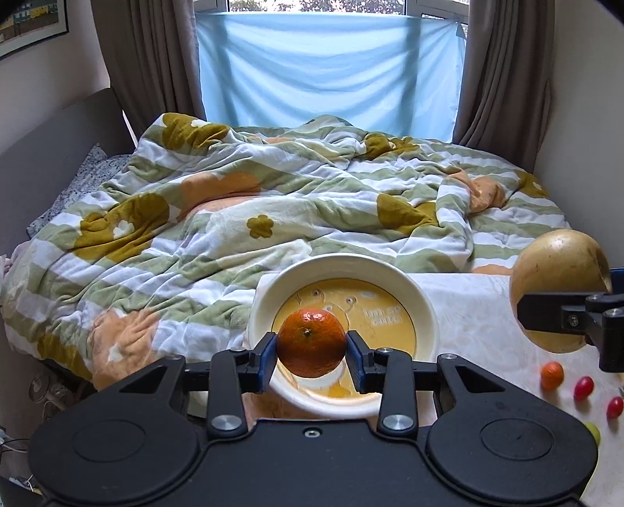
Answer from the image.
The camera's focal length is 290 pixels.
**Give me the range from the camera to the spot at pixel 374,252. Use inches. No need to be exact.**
The spot at pixel 374,252 lies at roughly 26 inches from the camera.

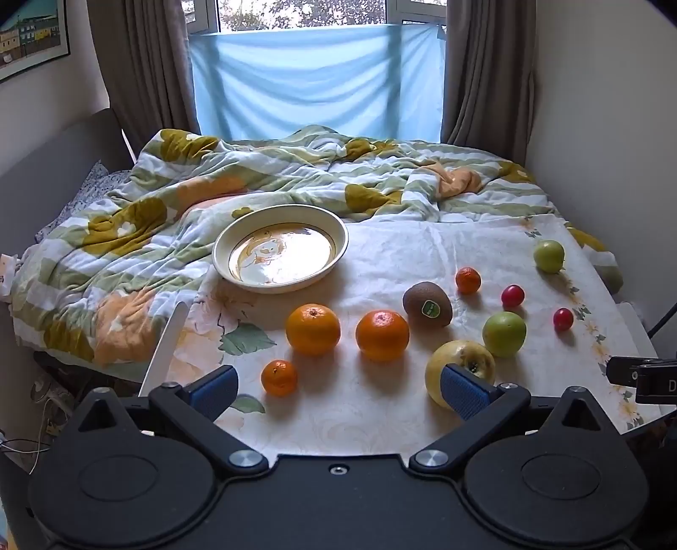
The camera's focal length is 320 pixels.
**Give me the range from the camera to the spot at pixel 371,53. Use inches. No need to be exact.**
The spot at pixel 371,53 lies at roughly 48 inches from the camera.

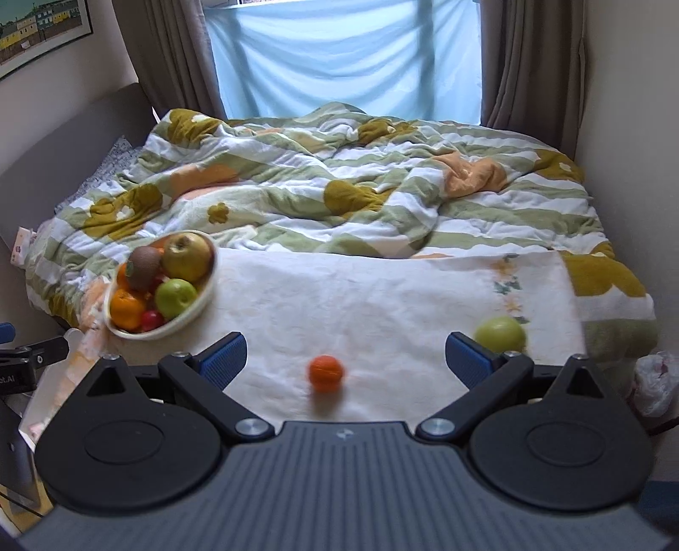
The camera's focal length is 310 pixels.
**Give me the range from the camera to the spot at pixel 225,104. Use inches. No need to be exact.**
The spot at pixel 225,104 lies at roughly 59 inches from the camera.

